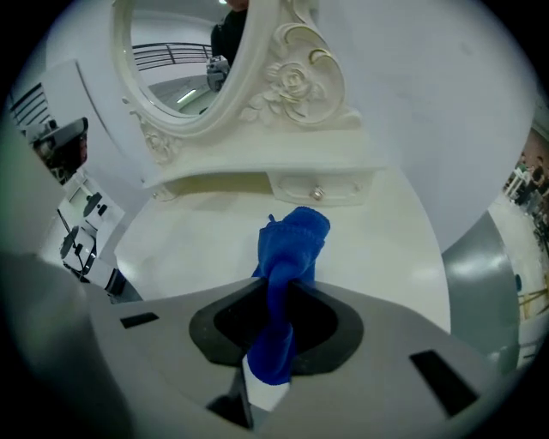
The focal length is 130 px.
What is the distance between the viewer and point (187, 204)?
0.35 metres

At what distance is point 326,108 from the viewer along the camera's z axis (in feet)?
0.61

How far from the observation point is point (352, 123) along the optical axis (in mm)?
191

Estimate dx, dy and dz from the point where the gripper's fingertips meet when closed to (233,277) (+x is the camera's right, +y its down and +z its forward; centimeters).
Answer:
(-6.5, 4.7, 9.1)

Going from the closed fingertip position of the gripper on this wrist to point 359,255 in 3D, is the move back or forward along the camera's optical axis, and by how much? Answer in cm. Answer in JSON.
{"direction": "forward", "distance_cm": 5.3}

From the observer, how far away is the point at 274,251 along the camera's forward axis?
0.333ft

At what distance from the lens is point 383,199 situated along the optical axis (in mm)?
199

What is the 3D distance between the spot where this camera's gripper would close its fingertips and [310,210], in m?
0.07

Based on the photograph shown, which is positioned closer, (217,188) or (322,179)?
(322,179)

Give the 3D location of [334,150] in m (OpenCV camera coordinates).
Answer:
(0.086, -0.099, 0.172)

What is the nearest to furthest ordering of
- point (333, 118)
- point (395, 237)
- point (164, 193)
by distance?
point (395, 237) < point (333, 118) < point (164, 193)

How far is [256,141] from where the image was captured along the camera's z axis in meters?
0.28

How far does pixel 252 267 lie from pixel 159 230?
351 millimetres

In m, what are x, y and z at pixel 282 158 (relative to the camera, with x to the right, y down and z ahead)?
(0.008, -0.087, 0.182)

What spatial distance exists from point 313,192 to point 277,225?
0.11m

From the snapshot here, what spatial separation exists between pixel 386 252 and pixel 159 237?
51.9cm

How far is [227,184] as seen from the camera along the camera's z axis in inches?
13.77

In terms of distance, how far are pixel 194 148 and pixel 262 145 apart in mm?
256

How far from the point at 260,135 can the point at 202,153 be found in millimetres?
206

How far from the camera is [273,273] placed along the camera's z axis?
0.10 meters

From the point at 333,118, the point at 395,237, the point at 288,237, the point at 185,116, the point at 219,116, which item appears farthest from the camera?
the point at 185,116

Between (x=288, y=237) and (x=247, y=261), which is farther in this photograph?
(x=247, y=261)

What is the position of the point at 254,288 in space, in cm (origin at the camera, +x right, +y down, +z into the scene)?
(-1.6, 5.0, 8.2)

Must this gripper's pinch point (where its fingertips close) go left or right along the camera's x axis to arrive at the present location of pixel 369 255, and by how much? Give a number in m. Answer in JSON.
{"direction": "right", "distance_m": 0.135}

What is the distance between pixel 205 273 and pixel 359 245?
0.27m

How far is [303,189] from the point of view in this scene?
20.8 cm
